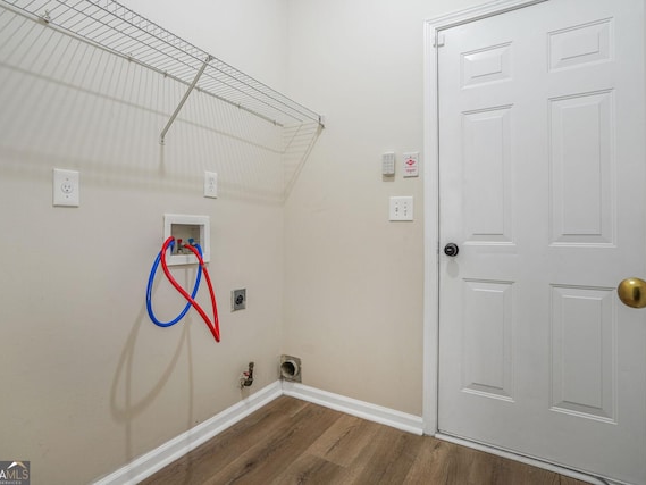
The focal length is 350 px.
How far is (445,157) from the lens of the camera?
5.46 feet

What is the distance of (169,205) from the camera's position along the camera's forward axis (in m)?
1.50

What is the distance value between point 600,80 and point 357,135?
3.40ft

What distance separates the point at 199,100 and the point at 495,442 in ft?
6.71

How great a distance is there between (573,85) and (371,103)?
0.87m

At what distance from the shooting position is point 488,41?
157cm

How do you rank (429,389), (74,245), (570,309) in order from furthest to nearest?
(429,389), (570,309), (74,245)

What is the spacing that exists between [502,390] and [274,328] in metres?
1.23

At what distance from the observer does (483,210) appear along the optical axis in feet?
5.22

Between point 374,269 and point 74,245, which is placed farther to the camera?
point 374,269

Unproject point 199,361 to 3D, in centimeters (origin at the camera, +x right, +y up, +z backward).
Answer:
(-58, -56, -164)

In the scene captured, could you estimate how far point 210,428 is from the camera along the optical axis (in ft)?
5.49

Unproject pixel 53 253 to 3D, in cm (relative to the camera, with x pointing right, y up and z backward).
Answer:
(-88, -4, -115)

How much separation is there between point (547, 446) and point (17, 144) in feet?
7.33

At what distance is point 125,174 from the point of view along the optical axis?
134 cm

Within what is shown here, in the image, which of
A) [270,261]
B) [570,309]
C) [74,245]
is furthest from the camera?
[270,261]

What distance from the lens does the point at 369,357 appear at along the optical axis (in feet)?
6.14

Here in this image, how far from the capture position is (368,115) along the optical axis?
186 centimetres

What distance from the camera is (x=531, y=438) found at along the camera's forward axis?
4.92ft

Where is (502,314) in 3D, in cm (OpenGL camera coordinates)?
(79, -32, -156)

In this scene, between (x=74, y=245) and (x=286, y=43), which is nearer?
(x=74, y=245)

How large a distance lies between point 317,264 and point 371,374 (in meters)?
0.67

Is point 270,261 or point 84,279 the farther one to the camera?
point 270,261
